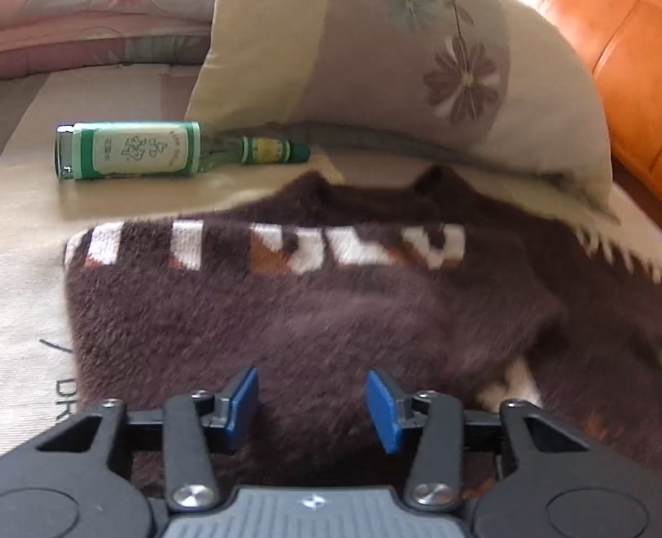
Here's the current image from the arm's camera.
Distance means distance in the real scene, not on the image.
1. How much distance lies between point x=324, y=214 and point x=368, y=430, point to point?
The distance is about 7.1 in.
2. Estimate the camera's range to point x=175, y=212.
Its depth is about 11.6 in.
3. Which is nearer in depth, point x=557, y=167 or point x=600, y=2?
Point x=557, y=167 is in front.
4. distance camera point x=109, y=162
I'd estimate 11.5 in.
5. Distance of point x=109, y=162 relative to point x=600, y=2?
Approximately 46.8 in.
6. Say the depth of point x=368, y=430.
About 6.9 in.
